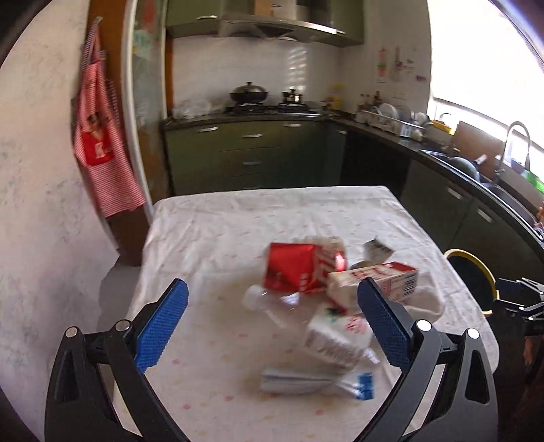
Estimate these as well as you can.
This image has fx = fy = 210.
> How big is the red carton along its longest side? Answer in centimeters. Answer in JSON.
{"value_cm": 10.5}
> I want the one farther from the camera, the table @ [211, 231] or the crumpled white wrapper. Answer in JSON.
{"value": "table"}
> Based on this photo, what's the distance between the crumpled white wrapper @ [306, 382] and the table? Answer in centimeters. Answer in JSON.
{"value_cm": 31.4}
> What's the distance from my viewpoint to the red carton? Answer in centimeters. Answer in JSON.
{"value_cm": 25.5}
